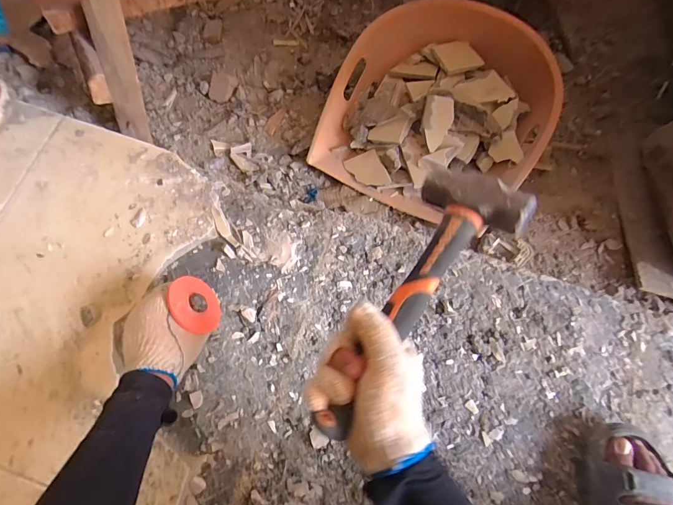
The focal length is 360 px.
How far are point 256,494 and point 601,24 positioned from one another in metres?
1.224

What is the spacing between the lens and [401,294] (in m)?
0.337

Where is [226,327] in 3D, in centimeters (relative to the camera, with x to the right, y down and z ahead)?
(-16.6, 11.4, 53.9)

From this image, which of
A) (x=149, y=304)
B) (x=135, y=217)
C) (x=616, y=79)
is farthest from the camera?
(x=616, y=79)

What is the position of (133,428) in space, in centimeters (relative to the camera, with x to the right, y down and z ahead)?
(-20.1, 17.5, 34.9)

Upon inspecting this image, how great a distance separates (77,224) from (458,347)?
2.073 ft

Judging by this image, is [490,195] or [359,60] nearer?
[490,195]

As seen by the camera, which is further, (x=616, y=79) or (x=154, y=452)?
(x=616, y=79)

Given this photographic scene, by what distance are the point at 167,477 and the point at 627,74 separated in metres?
1.198

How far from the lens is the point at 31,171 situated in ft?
1.946

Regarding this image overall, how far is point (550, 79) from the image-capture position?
681mm

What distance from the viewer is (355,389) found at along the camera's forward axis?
0.994ft

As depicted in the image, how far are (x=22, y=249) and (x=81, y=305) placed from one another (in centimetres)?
14.4

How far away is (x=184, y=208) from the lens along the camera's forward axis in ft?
1.912

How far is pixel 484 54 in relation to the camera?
2.541 ft

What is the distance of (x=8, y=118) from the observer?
1.999 feet

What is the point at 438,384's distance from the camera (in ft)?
1.752

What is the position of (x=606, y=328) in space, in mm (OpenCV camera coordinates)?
(424, 121, 576)

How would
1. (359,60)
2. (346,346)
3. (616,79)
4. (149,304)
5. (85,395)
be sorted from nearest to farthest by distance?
(346,346) → (149,304) → (85,395) → (359,60) → (616,79)

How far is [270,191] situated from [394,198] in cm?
24.5

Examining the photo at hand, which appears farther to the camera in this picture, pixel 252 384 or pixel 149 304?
pixel 252 384

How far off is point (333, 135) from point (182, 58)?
0.419 meters

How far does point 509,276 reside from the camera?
0.590 m
